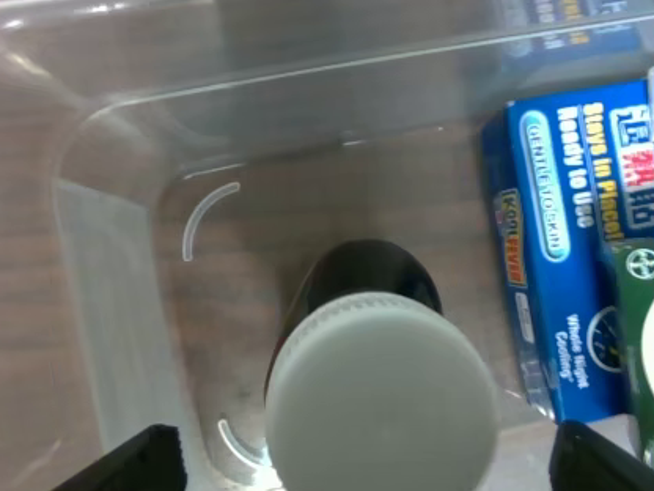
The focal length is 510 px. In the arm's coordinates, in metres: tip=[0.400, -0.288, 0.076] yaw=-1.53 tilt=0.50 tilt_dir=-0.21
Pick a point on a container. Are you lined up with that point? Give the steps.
Container: at (90, 313)
Going straight down, the gripper lands at: (348, 449)
Error right in the picture ≈ -0.076 m
Error up in the picture ≈ 0.020 m
Picture right, in the arm's axes = (cos(yaw), sin(yaw)) = (cos(-1.53), sin(-1.53)) = (0.041, -0.999)
Picture up, in the arm's axes = (-sin(yaw), cos(yaw)) = (0.999, 0.041)
Move = error right × picture right + error up × picture up = -0.076 × (0.041, -0.999) + 0.020 × (0.999, 0.041) = (0.017, 0.077) m
Target = tip + move = (0.400, -0.288) + (0.017, 0.077) = (0.417, -0.211) m
Distance to move = √(0.017² + 0.077²) = 0.079 m
Lined up (within 0.02 m)? 0.079 ≥ 0.02, so no
